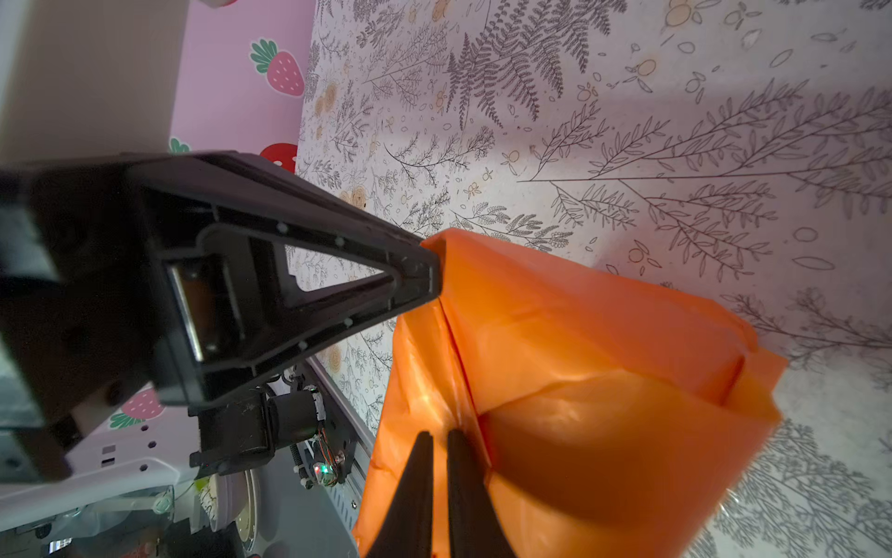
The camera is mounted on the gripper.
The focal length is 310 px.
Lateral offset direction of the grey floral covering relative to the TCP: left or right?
Right, judging by the image.
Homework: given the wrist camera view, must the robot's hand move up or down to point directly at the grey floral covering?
Direction: up.
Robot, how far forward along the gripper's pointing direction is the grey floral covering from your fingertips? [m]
About 0.118 m.
